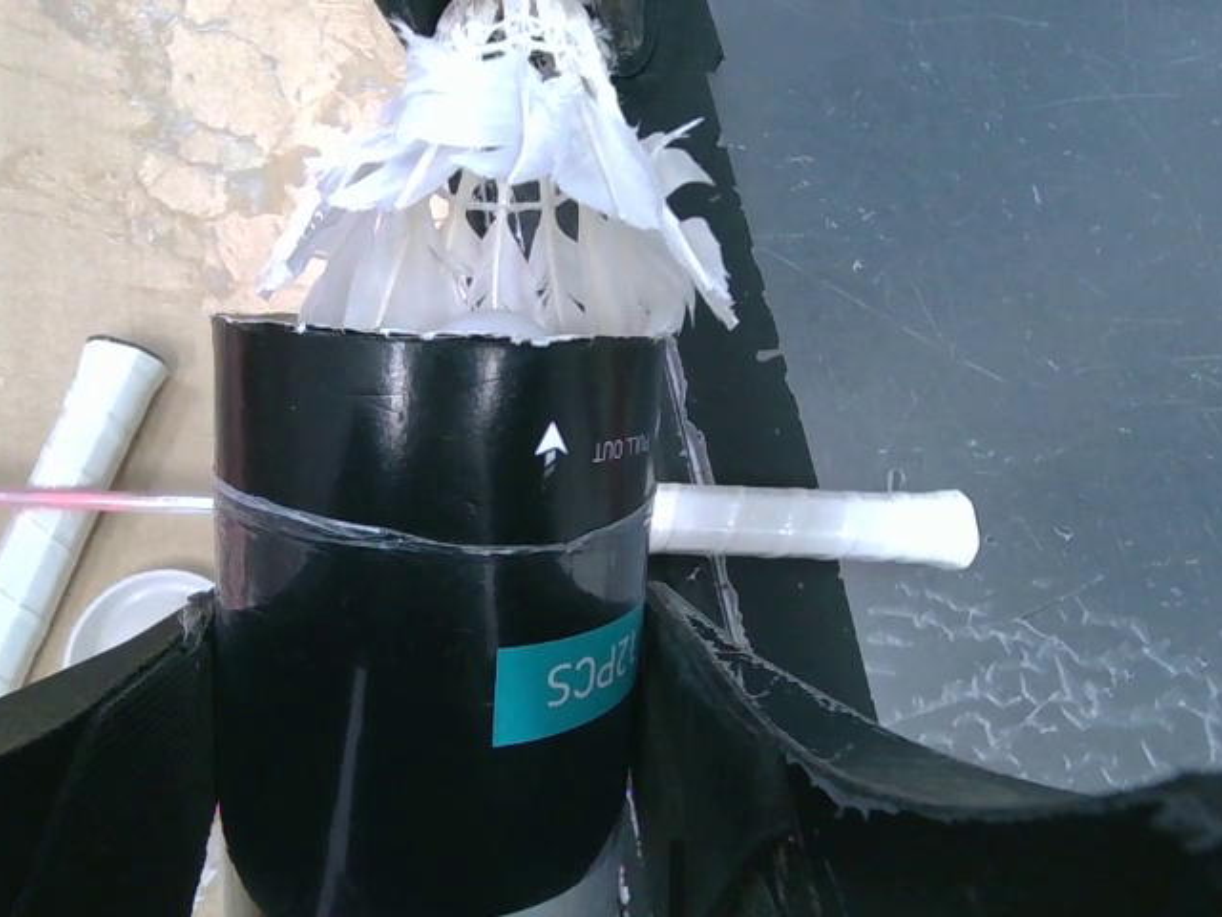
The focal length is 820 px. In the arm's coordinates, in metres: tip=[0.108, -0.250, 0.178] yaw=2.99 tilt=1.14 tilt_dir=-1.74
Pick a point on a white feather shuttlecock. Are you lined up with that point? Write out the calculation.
White feather shuttlecock: pixel (485, 209)
Spot straight below the gripper: (452, 605)
Gap right in the image ~ 0.004 m
Gap up in the image ~ 0.041 m
Image right, in the arm's axes = (cos(yaw), sin(yaw)) = (cos(2.99), sin(2.99)) = (-0.989, 0.151)
Image up, in the arm's axes = (-sin(yaw), cos(yaw)) = (-0.151, -0.989)
Move = gap right * image right + gap up * image up = 0.004 * (-0.989, 0.151) + 0.041 * (-0.151, -0.989) = (-0.010, -0.040) m
New position = tip + move = (0.108, -0.250) + (-0.010, -0.040) = (0.098, -0.290) m
Length of the move = sqrt((-0.010)**2 + (-0.040)**2) = 0.041 m
Lined up (within 0.02 m)? 0.041 >= 0.02, so no
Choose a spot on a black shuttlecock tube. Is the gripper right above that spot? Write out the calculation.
Black shuttlecock tube: pixel (434, 467)
Spot straight below the gripper: (452, 605)
Gap right in the image ~ -0.002 m
Gap up in the image ~ 0.007 m
Image right, in the arm's axes = (cos(yaw), sin(yaw)) = (cos(2.99), sin(2.99)) = (-0.989, 0.151)
Image up, in the arm's axes = (-sin(yaw), cos(yaw)) = (-0.151, -0.989)
Move = gap right * image right + gap up * image up = -0.002 * (-0.989, 0.151) + 0.007 * (-0.151, -0.989) = (0.001, -0.007) m
New position = tip + move = (0.108, -0.250) + (0.001, -0.007) = (0.109, -0.257) m
Length of the move = sqrt(0.001**2 + (-0.007)**2) = 0.007 m
Lined up (within 0.02 m)? 0.007 < 0.02, so yes
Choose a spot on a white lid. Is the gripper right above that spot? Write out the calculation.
White lid: pixel (147, 593)
Spot straight below the gripper: (452, 605)
Gap right in the image ~ -0.113 m
Gap up in the image ~ 0.027 m
Image right, in the arm's axes = (cos(yaw), sin(yaw)) = (cos(2.99), sin(2.99)) = (-0.989, 0.151)
Image up, in the arm's axes = (-sin(yaw), cos(yaw)) = (-0.151, -0.989)
Move = gap right * image right + gap up * image up = -0.113 * (-0.989, 0.151) + 0.027 * (-0.151, -0.989) = (0.108, -0.044) m
New position = tip + move = (0.108, -0.250) + (0.108, -0.044) = (0.216, -0.294) m
Length of the move = sqrt(0.108**2 + (-0.044)**2) = 0.117 m
Lined up (within 0.02 m)? 0.117 >= 0.02, so no
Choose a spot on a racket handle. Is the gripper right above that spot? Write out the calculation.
Racket handle: pixel (711, 520)
Spot straight below the gripper: (452, 605)
Gap right in the image ~ 0.093 m
Gap up in the image ~ 0.052 m
Image right, in the arm's axes = (cos(yaw), sin(yaw)) = (cos(2.99), sin(2.99)) = (-0.989, 0.151)
Image up, in the arm's axes = (-sin(yaw), cos(yaw)) = (-0.151, -0.989)
Move = gap right * image right + gap up * image up = 0.093 * (-0.989, 0.151) + 0.052 * (-0.151, -0.989) = (-0.100, -0.037) m
New position = tip + move = (0.108, -0.250) + (-0.100, -0.037) = (0.008, -0.287) m
Length of the move = sqrt((-0.100)**2 + (-0.037)**2) = 0.107 m
Lined up (within 0.02 m)? 0.107 >= 0.02, so no
